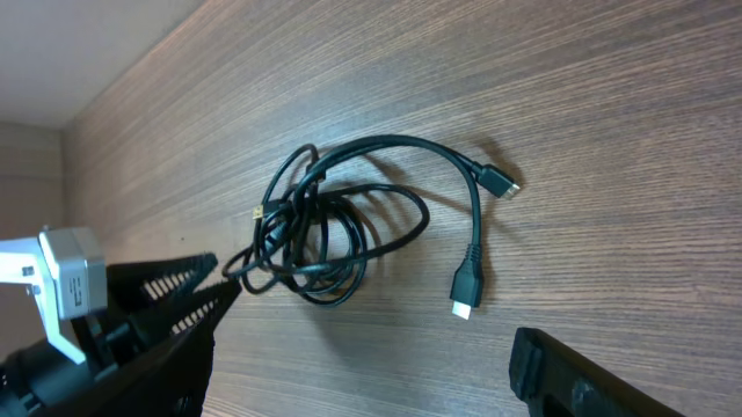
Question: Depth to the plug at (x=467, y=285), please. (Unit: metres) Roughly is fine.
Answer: 0.26 metres

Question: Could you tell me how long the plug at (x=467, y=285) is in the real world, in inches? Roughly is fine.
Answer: 2 inches

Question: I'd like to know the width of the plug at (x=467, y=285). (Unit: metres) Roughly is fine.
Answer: 0.02 metres

